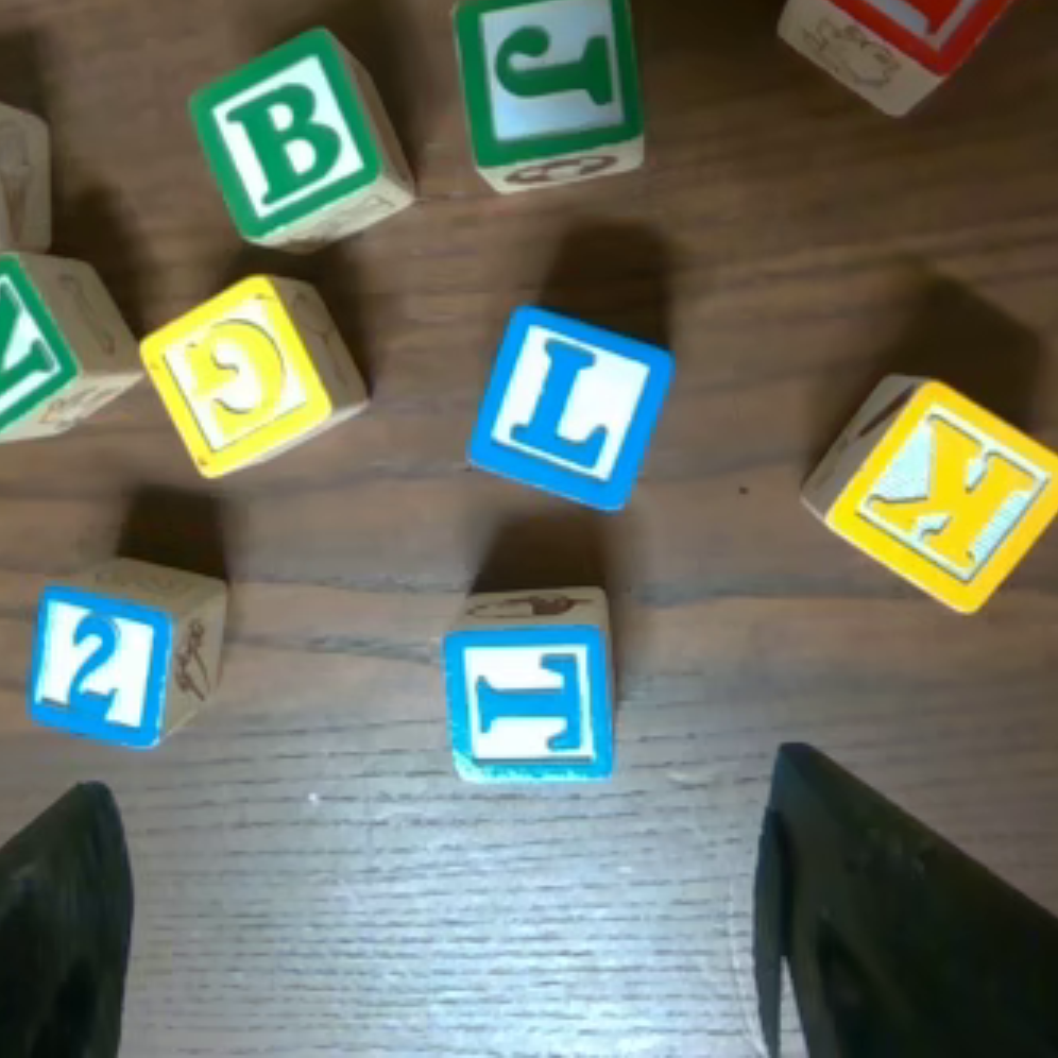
Suppose the camera were aimed squarely at the blue-lettered cube at [578, 377]. Which way, right or left, should it pan to center the yellow cube at [246, 361]?
(A) right (B) left

(B) left

Suppose the blue-lettered cube at [578, 377] and the yellow cube at [246, 361] switched positions. On which side of the blue-lettered cube at [578, 377] would the yellow cube at [246, 361] then be, right or left?
(A) left (B) right

(B) right

